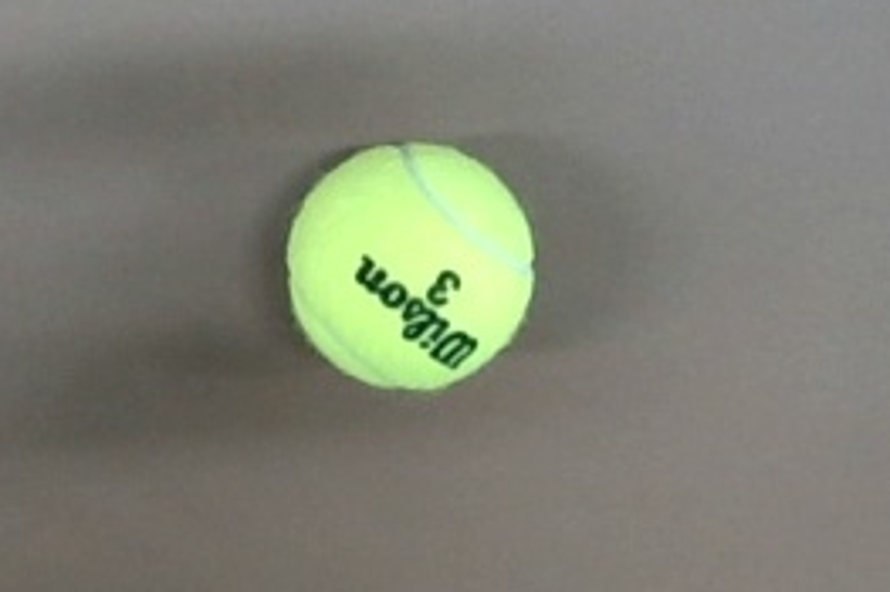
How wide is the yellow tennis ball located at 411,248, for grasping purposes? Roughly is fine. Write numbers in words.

Six centimetres.

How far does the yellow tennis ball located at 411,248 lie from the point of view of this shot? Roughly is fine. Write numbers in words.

Thirty-four centimetres.

